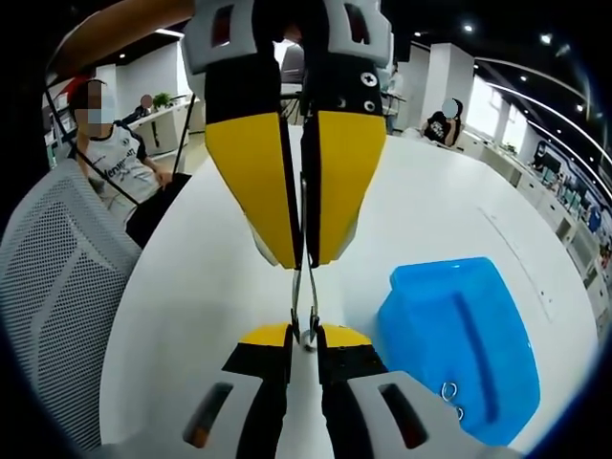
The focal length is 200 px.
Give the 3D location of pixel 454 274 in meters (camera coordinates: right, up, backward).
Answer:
(0.125, -0.035, -0.137)

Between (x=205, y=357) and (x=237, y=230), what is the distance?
0.14 meters

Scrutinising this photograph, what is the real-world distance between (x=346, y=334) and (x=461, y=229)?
0.28 metres

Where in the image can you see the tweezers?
(296, 288)

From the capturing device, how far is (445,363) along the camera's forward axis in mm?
112

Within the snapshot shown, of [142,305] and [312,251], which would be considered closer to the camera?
[312,251]

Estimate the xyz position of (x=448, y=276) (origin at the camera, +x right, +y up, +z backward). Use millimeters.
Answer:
(117, -36, -136)

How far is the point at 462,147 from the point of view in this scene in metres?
2.49

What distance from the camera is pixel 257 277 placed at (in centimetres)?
17.5

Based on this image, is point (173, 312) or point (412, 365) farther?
point (173, 312)

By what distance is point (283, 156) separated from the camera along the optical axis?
0.164 feet

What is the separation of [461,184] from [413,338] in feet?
1.57

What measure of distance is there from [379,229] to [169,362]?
0.26 metres

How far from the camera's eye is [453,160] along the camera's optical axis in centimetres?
55.0

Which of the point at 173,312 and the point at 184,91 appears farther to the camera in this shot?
the point at 184,91

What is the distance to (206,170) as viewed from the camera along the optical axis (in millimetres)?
334

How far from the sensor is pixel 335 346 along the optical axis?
7.9 cm

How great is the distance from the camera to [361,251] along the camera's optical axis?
0.21m
